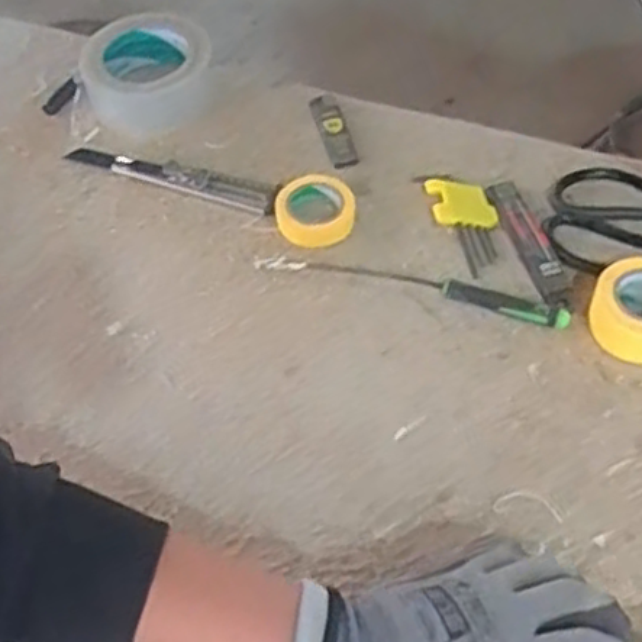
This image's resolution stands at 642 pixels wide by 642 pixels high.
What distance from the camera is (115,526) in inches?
18.80

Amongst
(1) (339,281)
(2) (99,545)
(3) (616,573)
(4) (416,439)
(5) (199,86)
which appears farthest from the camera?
(5) (199,86)

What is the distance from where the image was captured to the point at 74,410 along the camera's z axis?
25.84 inches

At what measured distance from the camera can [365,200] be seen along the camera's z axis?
75.6 centimetres

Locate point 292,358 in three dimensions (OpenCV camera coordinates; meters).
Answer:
(-0.021, 0.027, 0.668)

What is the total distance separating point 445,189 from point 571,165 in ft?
0.343

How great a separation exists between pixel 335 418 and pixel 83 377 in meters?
0.184

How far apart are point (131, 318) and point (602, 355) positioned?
33.6 cm

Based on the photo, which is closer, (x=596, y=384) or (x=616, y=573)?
(x=616, y=573)

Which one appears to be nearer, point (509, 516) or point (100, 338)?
point (509, 516)

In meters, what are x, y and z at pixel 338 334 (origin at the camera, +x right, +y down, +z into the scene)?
(0.012, 0.009, 0.678)

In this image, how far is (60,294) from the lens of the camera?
70.6cm

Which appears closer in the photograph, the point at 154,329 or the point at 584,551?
the point at 584,551

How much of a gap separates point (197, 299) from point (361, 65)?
62.74 inches

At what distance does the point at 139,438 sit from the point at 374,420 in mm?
161

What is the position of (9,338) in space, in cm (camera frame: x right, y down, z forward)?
(-23.2, 1.3, 69.1)

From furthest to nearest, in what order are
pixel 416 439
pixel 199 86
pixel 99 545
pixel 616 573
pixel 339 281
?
pixel 199 86, pixel 339 281, pixel 416 439, pixel 616 573, pixel 99 545

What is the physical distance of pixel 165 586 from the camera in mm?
446

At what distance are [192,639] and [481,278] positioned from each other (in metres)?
0.364

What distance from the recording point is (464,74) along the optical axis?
83.38 inches

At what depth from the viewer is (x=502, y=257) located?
2.321 ft

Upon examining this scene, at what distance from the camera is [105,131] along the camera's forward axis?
81.3 centimetres

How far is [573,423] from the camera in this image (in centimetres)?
62.6
